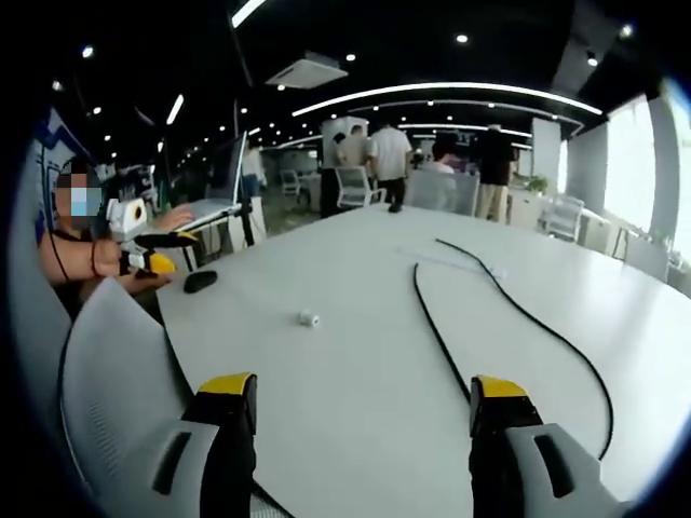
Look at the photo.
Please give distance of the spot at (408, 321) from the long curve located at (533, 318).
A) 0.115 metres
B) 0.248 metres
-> B
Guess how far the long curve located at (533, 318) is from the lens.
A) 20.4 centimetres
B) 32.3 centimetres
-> B
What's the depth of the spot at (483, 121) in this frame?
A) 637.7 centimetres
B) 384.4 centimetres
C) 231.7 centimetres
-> B
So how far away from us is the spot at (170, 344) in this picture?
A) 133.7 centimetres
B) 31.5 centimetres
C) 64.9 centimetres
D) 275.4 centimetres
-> B
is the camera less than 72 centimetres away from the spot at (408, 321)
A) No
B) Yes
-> B
